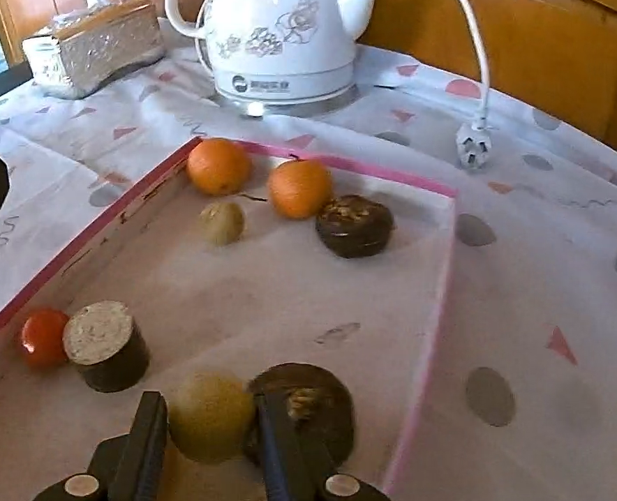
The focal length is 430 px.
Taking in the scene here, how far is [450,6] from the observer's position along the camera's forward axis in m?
0.393

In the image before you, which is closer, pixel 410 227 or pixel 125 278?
pixel 125 278

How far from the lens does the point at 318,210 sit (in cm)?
25.7

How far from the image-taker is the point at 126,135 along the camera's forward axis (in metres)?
0.374

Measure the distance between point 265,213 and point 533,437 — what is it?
20.2 cm

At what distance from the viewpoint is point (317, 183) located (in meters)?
0.253

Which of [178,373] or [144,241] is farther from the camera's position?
[144,241]

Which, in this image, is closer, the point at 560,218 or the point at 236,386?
the point at 236,386

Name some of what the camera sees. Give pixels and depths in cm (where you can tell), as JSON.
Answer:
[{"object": "red tomato", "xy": [44, 336], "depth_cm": 16.7}, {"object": "dark disc", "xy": [311, 416], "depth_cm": 14.4}, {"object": "silver tissue box", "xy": [98, 54], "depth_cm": 47.0}, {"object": "shallow pink-edged tray", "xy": [431, 317]}, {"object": "yellow-green fruit", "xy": [210, 425], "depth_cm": 10.1}, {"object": "white electric kettle", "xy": [276, 33], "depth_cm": 34.2}]

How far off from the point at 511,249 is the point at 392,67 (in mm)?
268

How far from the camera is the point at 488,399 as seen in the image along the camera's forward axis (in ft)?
0.599

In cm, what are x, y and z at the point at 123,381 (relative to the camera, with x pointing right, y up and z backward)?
(-8.0, -5.8, -17.0)

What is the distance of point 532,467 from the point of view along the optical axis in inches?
6.23

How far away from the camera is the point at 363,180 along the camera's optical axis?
0.275 meters

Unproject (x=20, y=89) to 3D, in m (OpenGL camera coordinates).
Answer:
(-0.443, 0.276, -0.545)

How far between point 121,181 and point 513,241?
0.288 metres

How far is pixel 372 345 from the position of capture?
201 millimetres

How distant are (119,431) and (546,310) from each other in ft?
0.775
